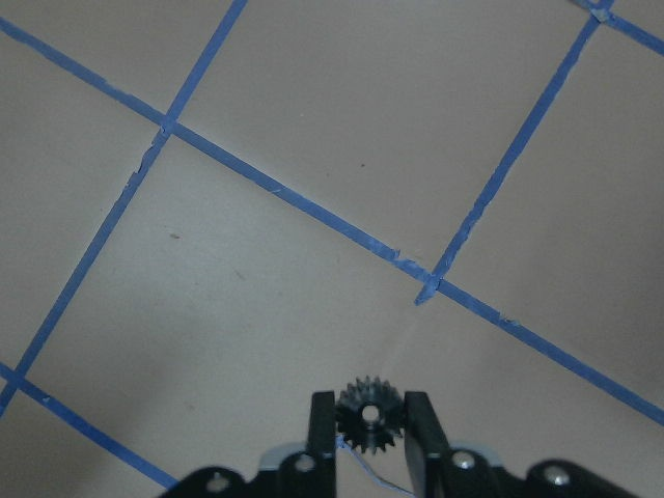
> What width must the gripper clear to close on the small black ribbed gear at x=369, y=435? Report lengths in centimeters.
2.0 centimeters.
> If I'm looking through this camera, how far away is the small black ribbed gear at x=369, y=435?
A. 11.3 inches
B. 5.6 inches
B
